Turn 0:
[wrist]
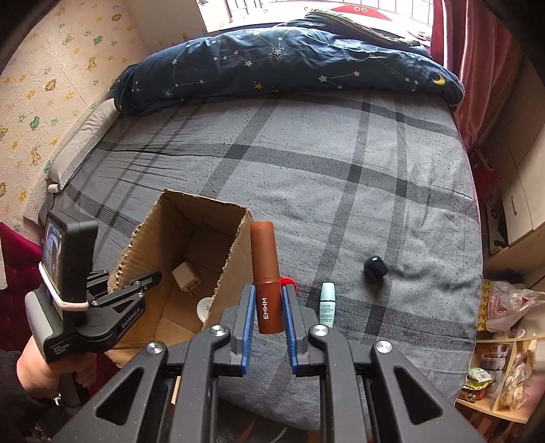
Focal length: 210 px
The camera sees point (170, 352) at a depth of 2.4 inches.
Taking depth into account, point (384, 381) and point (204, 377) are 2.2 inches apart.
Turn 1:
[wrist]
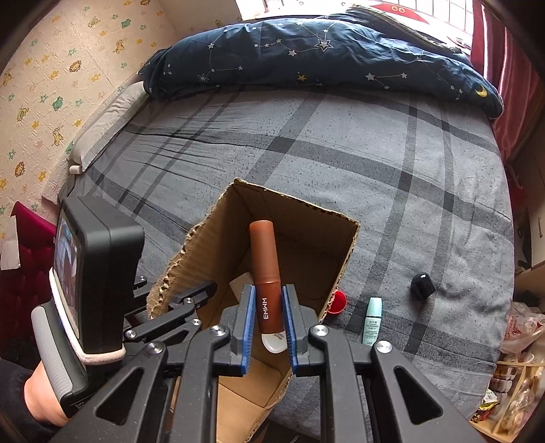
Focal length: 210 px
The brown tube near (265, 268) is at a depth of 4.7 inches.
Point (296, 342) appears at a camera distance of 2.8 inches.
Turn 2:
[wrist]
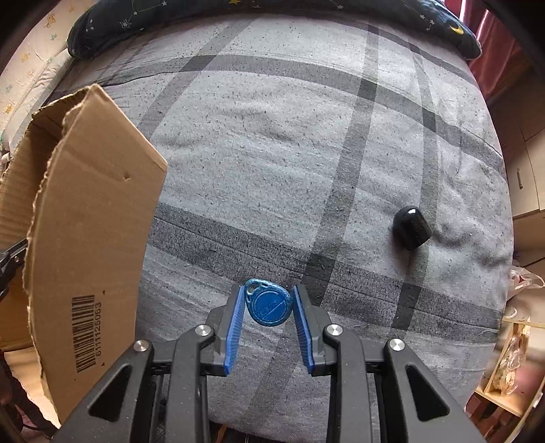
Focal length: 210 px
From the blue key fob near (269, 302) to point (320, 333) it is 1.8 inches.
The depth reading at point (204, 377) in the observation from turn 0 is 1.9 inches.
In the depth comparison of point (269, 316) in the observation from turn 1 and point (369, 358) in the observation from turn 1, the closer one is point (369, 358) in the observation from turn 1.
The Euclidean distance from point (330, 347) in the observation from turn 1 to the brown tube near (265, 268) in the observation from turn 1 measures 2.5 inches.
